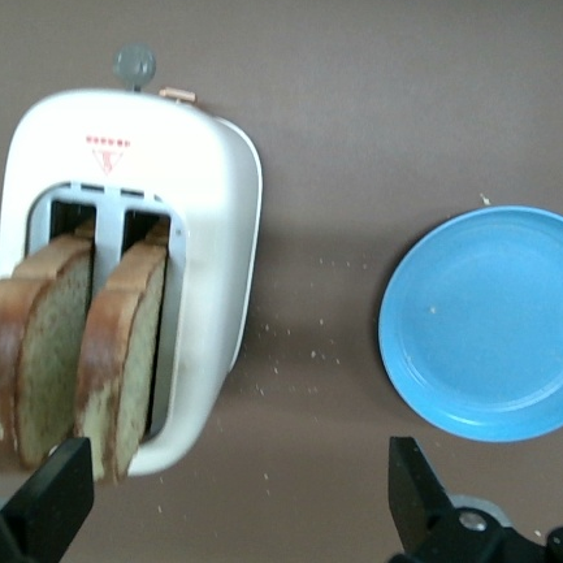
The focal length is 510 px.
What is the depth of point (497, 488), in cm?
45.6
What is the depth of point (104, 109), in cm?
25.9
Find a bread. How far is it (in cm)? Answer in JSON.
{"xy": [33, 316], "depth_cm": 21.7}
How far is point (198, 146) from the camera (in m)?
0.26
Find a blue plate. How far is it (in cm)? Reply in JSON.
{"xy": [505, 319], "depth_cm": 42.3}
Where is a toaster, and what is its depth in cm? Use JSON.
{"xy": [120, 160], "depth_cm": 26.2}
